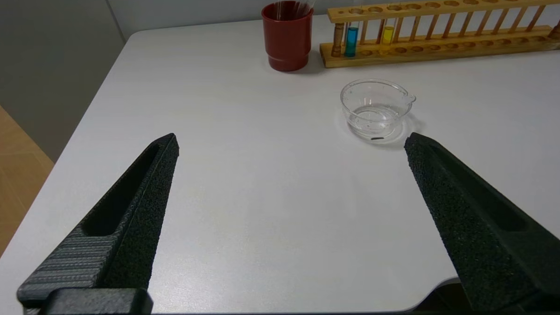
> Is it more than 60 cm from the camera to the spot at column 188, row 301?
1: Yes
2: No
2
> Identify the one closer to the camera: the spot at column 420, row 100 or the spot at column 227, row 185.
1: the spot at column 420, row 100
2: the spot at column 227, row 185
2
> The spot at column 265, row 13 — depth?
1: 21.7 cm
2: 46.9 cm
2
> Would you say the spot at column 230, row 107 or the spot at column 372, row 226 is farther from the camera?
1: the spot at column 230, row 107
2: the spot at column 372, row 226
1
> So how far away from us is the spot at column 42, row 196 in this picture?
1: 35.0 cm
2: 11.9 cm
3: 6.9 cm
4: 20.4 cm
1
